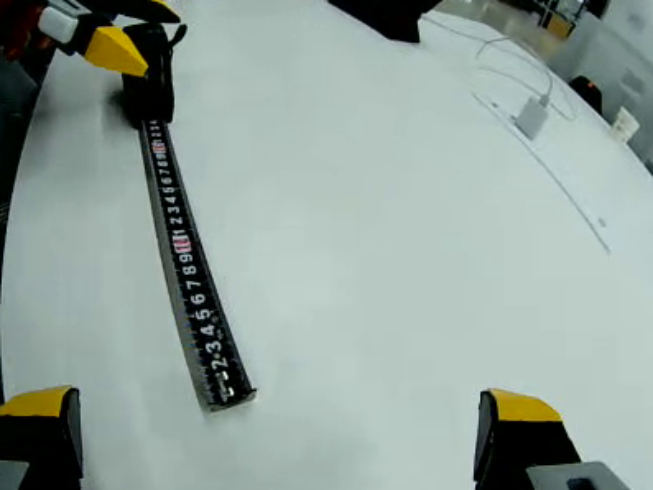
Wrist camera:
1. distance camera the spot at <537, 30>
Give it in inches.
approx. 149.0 in
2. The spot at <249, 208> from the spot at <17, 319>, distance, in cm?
approx. 18.6 cm
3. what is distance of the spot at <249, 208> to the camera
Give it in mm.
approx. 248 mm
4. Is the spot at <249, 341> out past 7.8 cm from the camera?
yes
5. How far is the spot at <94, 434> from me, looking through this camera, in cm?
approx. 13.8 cm
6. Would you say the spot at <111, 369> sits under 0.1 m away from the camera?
no
